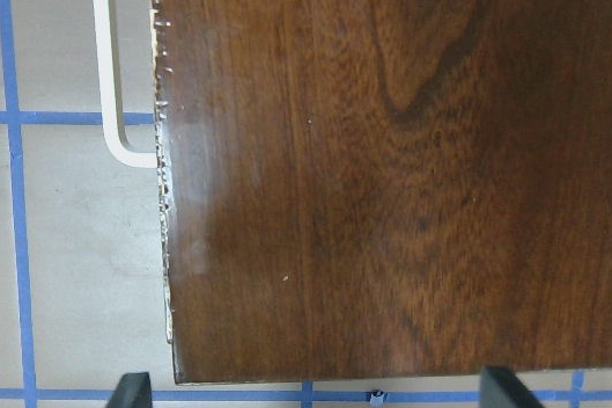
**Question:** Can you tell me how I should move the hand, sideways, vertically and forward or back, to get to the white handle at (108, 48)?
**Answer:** left 96mm, up 115mm, forward 125mm

